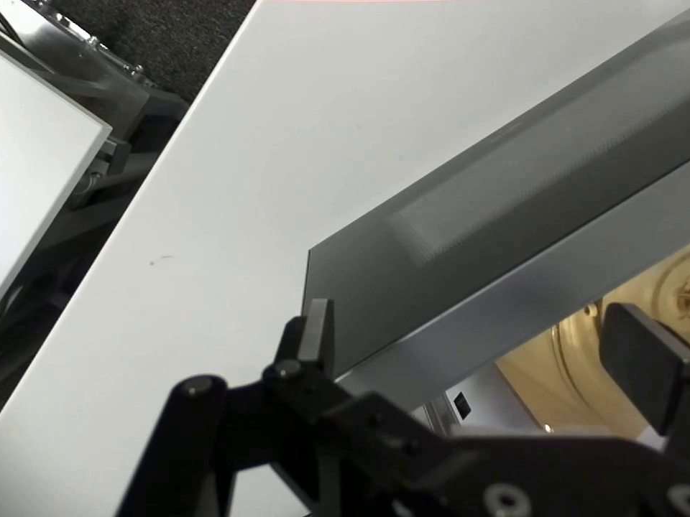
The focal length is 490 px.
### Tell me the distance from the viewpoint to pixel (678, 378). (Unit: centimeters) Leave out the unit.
11.5

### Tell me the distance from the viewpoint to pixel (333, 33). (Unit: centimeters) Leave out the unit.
38.1

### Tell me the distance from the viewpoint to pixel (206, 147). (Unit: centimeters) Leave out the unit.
39.8

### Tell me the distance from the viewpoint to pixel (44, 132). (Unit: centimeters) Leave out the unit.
53.4

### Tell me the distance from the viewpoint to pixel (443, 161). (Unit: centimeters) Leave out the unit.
40.9

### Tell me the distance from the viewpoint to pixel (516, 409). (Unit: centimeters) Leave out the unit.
31.4

